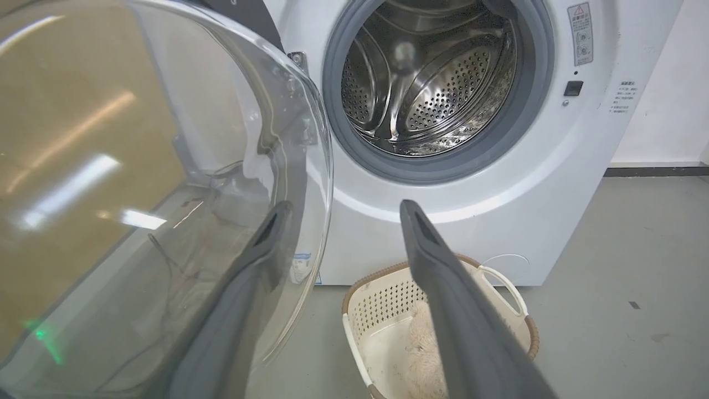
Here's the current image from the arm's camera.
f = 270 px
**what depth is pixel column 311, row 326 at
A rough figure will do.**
64 centimetres

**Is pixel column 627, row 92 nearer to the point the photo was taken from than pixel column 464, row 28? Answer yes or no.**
yes

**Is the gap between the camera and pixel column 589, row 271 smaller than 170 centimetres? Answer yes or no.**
yes

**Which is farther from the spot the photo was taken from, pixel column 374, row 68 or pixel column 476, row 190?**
pixel column 374, row 68

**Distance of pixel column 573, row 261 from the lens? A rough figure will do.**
74 centimetres

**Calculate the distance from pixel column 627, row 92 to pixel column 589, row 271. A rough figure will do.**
54 centimetres

